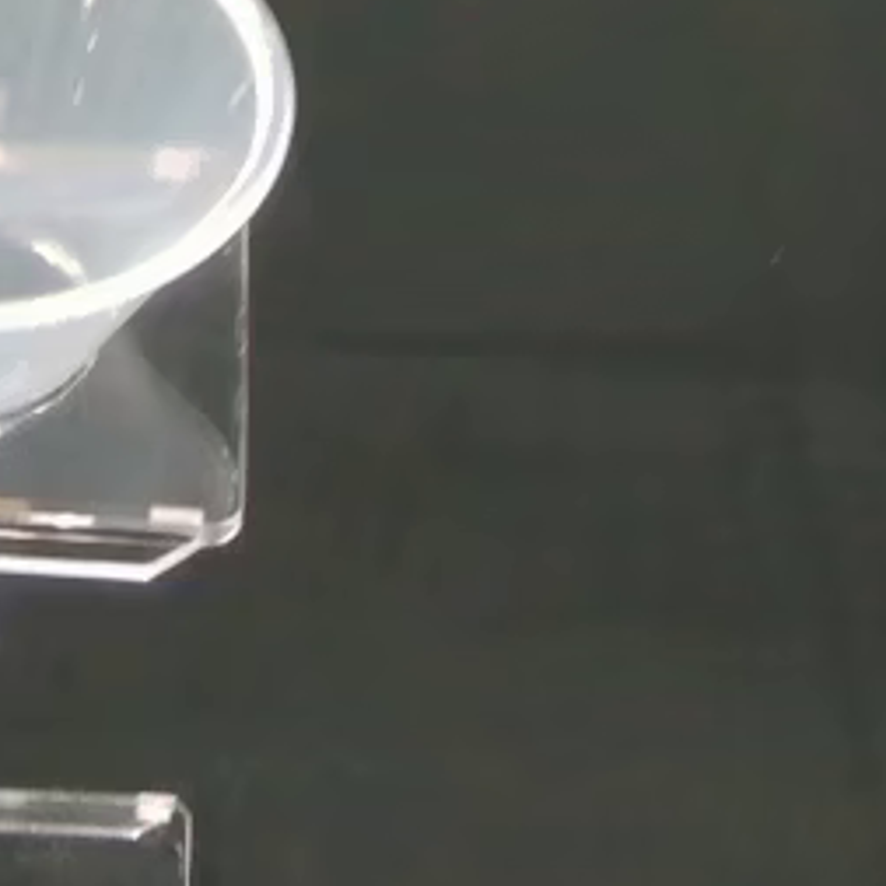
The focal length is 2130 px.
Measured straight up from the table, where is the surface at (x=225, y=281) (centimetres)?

19.1

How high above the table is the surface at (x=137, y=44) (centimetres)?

21.9

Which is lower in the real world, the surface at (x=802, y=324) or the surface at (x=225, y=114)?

surface at (x=802, y=324)

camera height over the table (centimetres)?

38.7

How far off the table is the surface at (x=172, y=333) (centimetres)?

18.9

